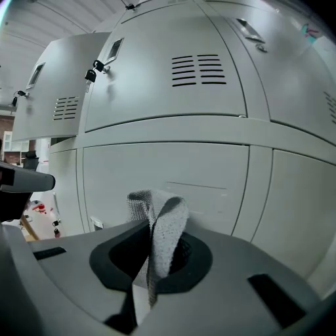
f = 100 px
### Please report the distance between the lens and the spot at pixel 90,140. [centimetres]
~14.7 cm

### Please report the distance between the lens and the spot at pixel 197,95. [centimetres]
~9.8 cm

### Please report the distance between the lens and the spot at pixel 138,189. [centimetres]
~12.3 cm

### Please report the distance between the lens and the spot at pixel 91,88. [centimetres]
~14.6 cm

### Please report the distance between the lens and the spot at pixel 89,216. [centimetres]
~16.0 cm

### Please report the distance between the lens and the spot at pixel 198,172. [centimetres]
~10.4 cm

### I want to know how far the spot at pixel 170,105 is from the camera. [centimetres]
~10.7 cm

